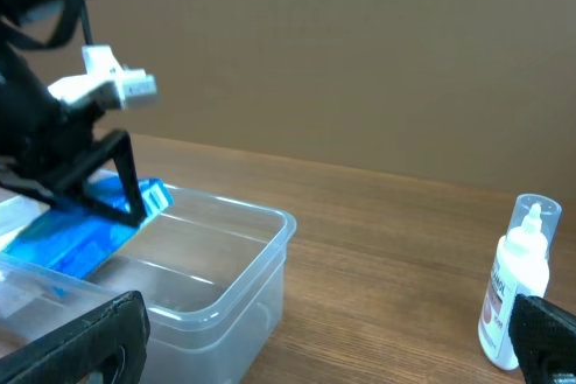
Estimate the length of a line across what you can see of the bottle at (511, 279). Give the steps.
Actual size ≈ 4.0 cm
Endpoints: (491, 274), (545, 288)
Size in the image = √((545 − 491)² + (288 − 274)²) = 56 px
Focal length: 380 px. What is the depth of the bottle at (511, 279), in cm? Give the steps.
Distance from the camera = focal length × actual size ÷ size in the image = 380 × 4.0 ÷ 56 = 27.1 cm
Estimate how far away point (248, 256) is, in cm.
34.3
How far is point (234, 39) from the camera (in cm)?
63.2
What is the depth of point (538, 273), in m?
0.263
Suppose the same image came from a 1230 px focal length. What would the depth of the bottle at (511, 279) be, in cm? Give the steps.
Distance from the camera = focal length × actual size ÷ size in the image = 1230 × 4.0 ÷ 56 = 87.9 cm
